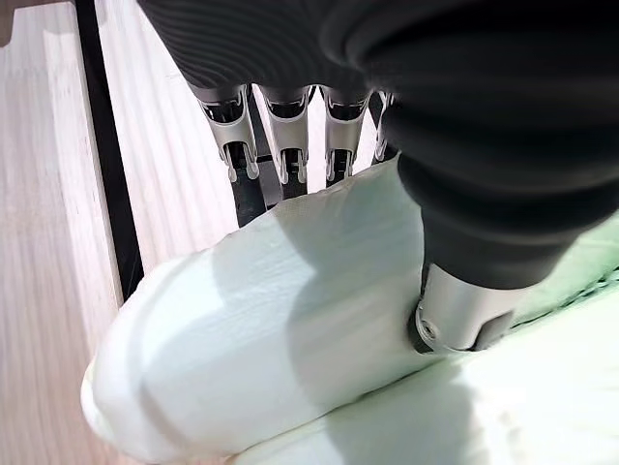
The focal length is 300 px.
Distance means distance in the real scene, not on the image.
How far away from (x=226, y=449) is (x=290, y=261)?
6.8cm

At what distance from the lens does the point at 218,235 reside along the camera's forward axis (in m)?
0.161

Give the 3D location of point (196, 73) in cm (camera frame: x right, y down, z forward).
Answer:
(-3.1, -4.6, 7.9)

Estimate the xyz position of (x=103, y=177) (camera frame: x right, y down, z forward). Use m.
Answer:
(-0.116, -0.040, 0.167)

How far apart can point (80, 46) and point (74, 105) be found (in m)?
0.041

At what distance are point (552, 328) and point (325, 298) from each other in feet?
0.302

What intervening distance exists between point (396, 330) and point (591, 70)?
8.1cm

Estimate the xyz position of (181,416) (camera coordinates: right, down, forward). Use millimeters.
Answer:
(-44, 54, 100)

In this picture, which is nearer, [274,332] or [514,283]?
[514,283]

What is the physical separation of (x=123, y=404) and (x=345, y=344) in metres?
0.074

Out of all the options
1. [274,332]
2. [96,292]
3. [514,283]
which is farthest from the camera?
[96,292]

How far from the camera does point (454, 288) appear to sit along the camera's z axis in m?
0.072

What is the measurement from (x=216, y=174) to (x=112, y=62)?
9.4 cm

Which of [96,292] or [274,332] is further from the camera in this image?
[96,292]

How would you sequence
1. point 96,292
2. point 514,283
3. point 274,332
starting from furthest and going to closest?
point 96,292, point 274,332, point 514,283

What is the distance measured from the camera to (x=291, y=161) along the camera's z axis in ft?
0.506

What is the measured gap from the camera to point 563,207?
49 millimetres

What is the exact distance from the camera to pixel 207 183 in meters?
0.166

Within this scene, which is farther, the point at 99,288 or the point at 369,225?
the point at 99,288

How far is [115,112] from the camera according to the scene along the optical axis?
172 mm

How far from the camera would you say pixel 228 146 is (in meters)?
0.132

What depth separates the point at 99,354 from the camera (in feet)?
0.343

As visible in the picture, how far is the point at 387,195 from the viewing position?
0.107 metres
